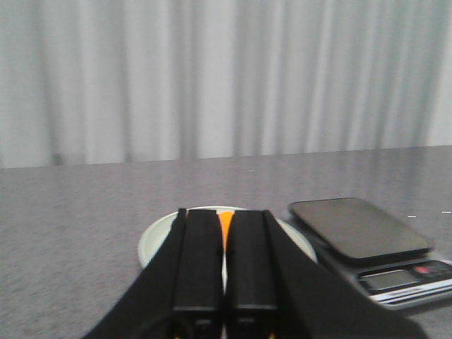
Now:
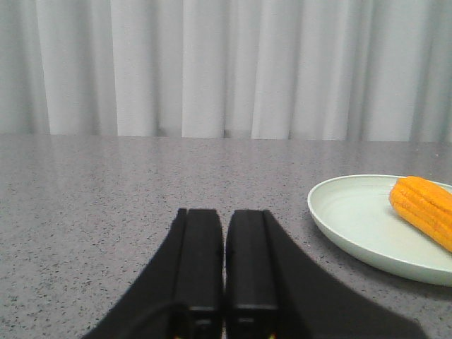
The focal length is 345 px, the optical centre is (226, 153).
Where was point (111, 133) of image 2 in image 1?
out of view
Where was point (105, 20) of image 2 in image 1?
out of view
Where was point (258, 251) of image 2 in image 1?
on the gripper
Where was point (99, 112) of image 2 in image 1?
out of view
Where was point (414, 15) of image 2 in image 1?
[228, 54]
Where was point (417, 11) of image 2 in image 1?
[231, 50]
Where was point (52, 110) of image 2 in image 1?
out of view
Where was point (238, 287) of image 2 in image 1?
on the gripper
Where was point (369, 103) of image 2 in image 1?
[198, 126]
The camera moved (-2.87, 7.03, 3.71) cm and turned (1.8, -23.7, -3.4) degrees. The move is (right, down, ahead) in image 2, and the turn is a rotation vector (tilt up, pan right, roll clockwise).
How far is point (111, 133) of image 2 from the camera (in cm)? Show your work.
Same point in image 1: out of view, so can't triangulate
Estimated depth ≈ 76.7 cm
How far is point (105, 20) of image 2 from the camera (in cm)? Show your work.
Same point in image 1: out of view, so can't triangulate
Estimated depth ≈ 69.4 cm
